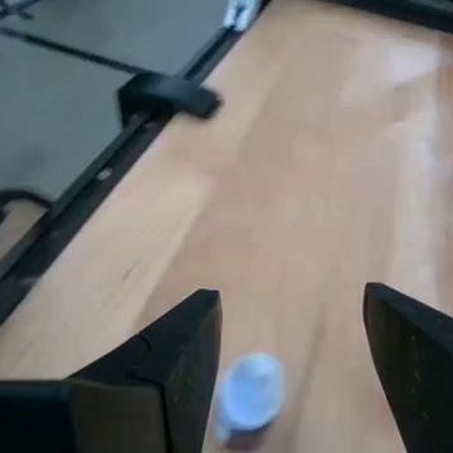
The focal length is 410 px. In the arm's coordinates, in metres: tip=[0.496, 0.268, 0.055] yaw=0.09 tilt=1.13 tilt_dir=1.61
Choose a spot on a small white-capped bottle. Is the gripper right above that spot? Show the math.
Small white-capped bottle: at (252, 390)
Spot straight below the gripper: (270, 383)
Offset right in the picture ≈ -0.010 m
Offset up in the picture ≈ -0.019 m
Picture right, in the arm's axes = (cos(yaw), sin(yaw)) = (cos(0.09), sin(0.09)) = (0.996, 0.090)
Picture up, in the arm's axes = (-sin(yaw), cos(yaw)) = (-0.090, 0.996)
Move = offset right × picture right + offset up × picture up = -0.010 × (0.996, 0.090) + (-0.019) × (-0.090, 0.996) = (-0.008, -0.020) m
Goal = tip + move = (0.496, 0.268) + (-0.008, -0.020) = (0.488, 0.248) m
Distance to move = √((-0.008)² + (-0.020)²) = 0.022 m
Lined up (within 0.02 m)? 0.022 ≥ 0.02, so no
